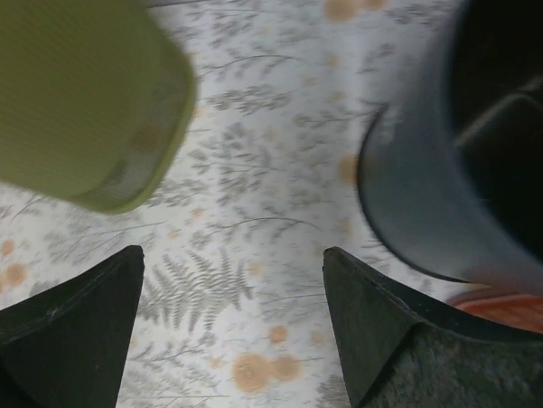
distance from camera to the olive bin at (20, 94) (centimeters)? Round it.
Seen from the camera, the olive bin at (20, 94) lies at a depth of 25cm.

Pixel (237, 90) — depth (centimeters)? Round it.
Relative to the camera, pixel (237, 90) sits at a depth of 49cm.

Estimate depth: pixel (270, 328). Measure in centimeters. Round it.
The distance from the camera to pixel (270, 328) is 46cm.

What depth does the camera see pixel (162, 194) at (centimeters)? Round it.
The distance from the camera to pixel (162, 194) is 48cm.

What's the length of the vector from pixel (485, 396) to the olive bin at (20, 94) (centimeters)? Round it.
The distance from pixel (485, 396) to the olive bin at (20, 94) is 30cm.

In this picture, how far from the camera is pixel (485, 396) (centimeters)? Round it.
The camera sees pixel (485, 396) at a depth of 6cm.

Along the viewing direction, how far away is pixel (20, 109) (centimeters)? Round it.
Along the camera's viewing axis, pixel (20, 109) is 26cm out.

